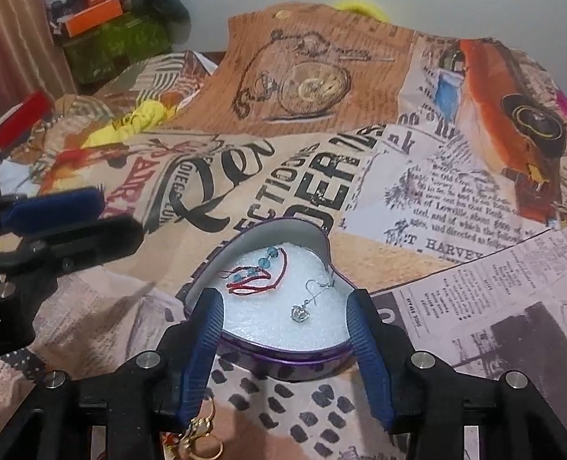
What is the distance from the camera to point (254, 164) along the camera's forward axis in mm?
347

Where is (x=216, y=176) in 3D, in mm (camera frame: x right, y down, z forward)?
(-69, -55, 332)

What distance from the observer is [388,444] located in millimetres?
140

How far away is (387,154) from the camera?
297 mm

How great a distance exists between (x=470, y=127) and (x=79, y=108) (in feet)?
3.38

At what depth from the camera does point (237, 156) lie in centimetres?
34.7

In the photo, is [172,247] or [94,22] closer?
[172,247]

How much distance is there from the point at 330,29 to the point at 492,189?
1.615 ft

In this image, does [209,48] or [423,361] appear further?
[209,48]

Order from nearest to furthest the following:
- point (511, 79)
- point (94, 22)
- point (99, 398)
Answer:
point (99, 398) < point (511, 79) < point (94, 22)

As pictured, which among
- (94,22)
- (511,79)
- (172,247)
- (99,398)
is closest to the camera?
(99,398)

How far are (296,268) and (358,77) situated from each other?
424 mm

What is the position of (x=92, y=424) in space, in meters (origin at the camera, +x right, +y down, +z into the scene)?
(-0.049, 0.051, 0.063)

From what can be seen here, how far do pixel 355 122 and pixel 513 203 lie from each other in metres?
0.27

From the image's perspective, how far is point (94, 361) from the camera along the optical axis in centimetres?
17.4

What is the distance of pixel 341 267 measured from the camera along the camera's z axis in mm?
229

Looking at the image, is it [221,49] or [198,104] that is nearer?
[198,104]

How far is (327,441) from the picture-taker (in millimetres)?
146

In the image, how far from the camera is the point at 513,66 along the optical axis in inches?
19.38

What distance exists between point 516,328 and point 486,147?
0.36m

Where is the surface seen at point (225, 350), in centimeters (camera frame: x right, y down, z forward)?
(-3.3, 6.9, 17.5)

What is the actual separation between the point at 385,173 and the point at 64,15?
70.61 inches

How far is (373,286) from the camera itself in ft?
0.71
